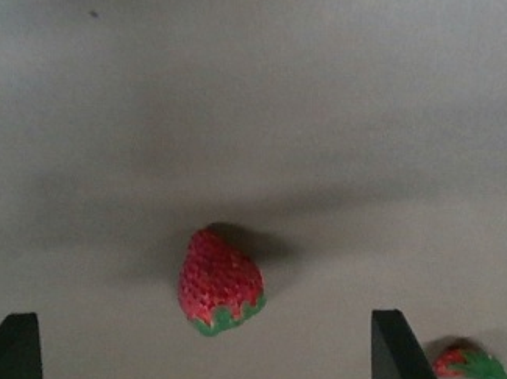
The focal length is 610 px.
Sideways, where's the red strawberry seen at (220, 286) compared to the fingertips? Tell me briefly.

Estimate: 0.2 cm to the right.

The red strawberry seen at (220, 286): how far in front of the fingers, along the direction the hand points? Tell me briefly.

Approx. 5.0 cm.

